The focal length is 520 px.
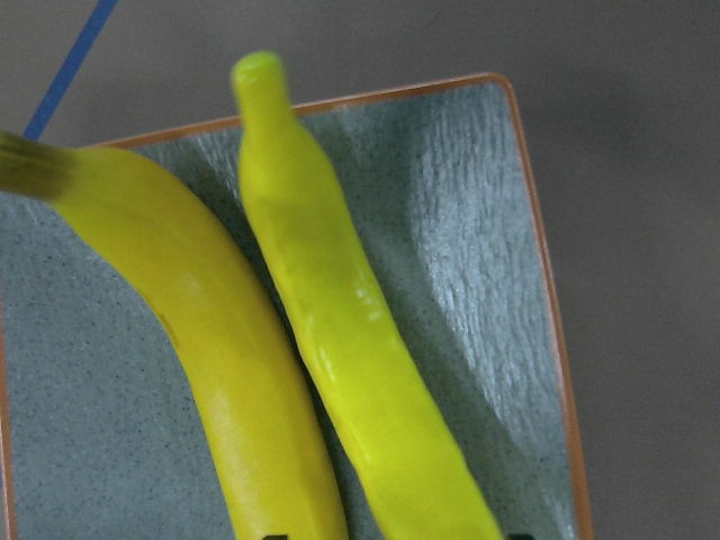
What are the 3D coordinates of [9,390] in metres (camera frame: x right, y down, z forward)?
(-0.137, 0.047, 0.204)

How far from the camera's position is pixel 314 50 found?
0.834ft

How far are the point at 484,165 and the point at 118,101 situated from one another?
195 millimetres

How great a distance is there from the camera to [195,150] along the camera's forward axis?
20.0 cm

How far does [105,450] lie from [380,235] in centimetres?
13.4

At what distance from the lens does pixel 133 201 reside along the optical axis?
0.167m

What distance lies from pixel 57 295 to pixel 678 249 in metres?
0.257

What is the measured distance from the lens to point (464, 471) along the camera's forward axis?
0.536ft

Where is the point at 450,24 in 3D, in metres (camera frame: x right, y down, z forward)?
(0.042, -0.116, 0.245)

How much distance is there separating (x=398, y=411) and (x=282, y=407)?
0.127ft

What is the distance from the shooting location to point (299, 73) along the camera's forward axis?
255 millimetres

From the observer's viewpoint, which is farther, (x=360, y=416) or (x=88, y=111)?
(x=88, y=111)

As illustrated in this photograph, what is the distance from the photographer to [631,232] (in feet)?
0.742

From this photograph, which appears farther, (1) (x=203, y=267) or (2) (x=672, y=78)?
(2) (x=672, y=78)

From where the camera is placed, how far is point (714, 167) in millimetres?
223

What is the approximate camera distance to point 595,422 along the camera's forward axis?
0.223 m

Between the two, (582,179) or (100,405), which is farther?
(582,179)

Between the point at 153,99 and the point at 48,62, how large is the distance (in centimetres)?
6.6

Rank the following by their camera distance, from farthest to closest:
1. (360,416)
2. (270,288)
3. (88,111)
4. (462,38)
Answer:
(88,111), (462,38), (270,288), (360,416)

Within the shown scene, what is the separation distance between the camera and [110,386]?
0.203 meters

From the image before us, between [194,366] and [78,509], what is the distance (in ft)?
0.274

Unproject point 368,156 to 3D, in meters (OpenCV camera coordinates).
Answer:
(0.003, -0.042, 0.191)

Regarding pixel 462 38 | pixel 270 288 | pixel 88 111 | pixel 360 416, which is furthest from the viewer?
pixel 88 111
